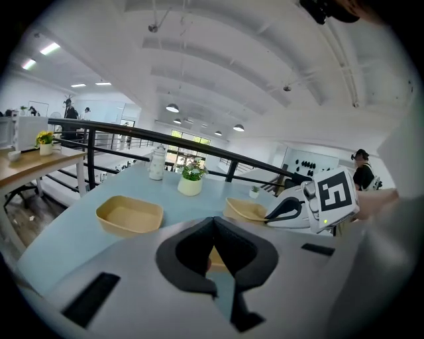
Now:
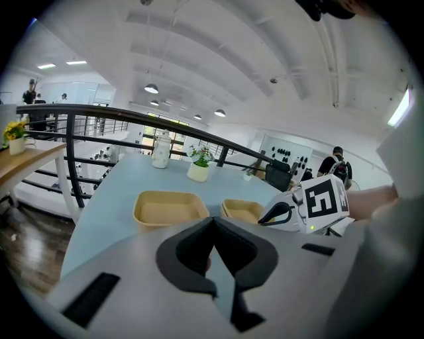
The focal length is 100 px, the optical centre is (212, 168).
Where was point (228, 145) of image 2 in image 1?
[237, 159]
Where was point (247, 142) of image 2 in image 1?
[268, 157]
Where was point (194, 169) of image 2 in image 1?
[183, 182]
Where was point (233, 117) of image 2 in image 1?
[253, 131]
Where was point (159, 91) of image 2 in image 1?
[181, 110]
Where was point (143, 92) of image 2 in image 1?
[166, 111]
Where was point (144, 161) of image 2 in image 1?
[142, 173]
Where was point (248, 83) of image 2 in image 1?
[264, 95]
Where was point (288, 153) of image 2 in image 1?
[313, 166]
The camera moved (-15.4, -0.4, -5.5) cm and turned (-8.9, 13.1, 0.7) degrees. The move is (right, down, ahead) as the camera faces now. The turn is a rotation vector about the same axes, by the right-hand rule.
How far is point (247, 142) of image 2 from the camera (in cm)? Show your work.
Match in image 1: (268, 157)
Lens distortion: too large to triangulate
Estimated depth ≈ 498.8 cm
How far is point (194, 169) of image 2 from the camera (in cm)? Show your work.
Match in image 1: (183, 182)
Lens distortion: small
With the camera's turn undone = (183, 182) rotated by (8.9, -13.1, -0.7) degrees = (156, 167)
Disparity in x = 156 − 194 = -38 px
Pixels from centre = 156 − 212 = -56 px
Depth = (focal length × move right − pixels from centre × move ahead) / disparity = (100 × (-15.4) − (-56) × (-5.5)) / (-38) = (-1540 − 308) / (-38) = -1848 / (-38) = 48.6 cm
